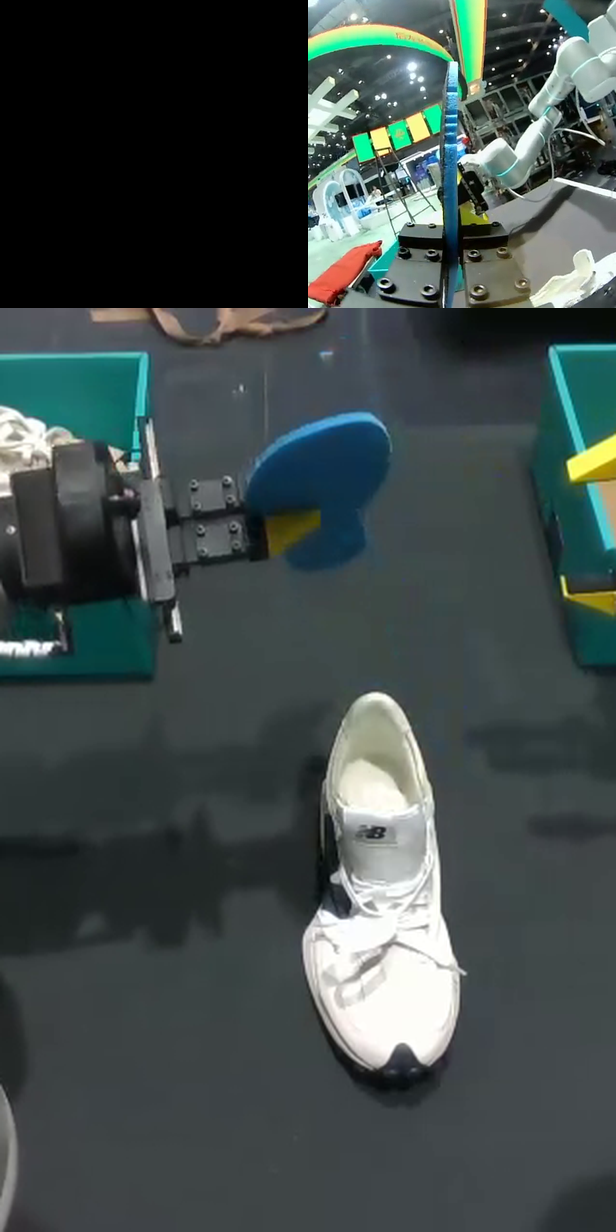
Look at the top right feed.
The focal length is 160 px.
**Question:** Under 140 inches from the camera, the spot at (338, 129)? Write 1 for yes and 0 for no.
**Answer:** 0

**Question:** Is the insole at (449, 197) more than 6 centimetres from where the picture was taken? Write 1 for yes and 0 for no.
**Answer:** 1

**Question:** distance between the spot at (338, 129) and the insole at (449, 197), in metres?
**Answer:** About 7.665 metres.

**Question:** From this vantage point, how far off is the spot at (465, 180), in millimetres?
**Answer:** About 354 millimetres.

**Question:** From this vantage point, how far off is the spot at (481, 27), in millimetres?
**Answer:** About 3559 millimetres.

